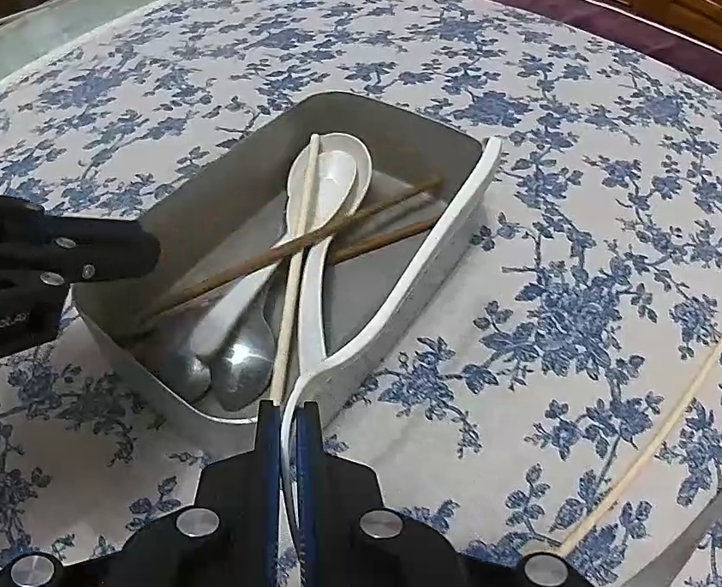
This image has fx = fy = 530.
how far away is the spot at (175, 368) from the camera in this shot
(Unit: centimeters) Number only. 24.3
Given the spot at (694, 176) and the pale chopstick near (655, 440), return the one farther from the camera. spot at (694, 176)
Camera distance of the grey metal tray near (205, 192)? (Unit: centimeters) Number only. 27.0
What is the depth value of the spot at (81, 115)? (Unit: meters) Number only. 0.405
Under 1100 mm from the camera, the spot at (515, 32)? yes
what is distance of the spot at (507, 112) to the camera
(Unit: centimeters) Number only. 40.4
